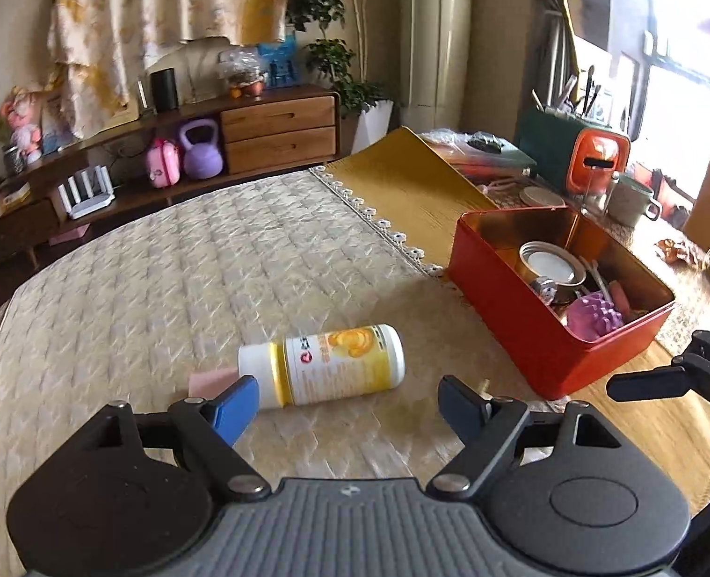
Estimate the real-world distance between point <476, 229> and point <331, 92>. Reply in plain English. The segment joining point <476, 229> and point <331, 92> has a length of 1.350 m.
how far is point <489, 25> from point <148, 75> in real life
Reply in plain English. Point <148, 75> and point <489, 25> are 1.650 m apart.
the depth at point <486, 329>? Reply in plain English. The distance between the lens and point <486, 329> is 0.293 m.
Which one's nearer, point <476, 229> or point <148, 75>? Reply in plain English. Of point <148, 75> and point <476, 229>, the one nearer the lens is point <476, 229>.
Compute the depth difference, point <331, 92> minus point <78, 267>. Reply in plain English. The depth of point <331, 92> minus the depth of point <78, 267> comes out to 1.030 m.
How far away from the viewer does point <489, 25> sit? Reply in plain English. Along the camera's viewing axis, point <489, 25> is 1.267 m out.
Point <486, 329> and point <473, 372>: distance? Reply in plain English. Point <486, 329> and point <473, 372> are 0.052 m apart.
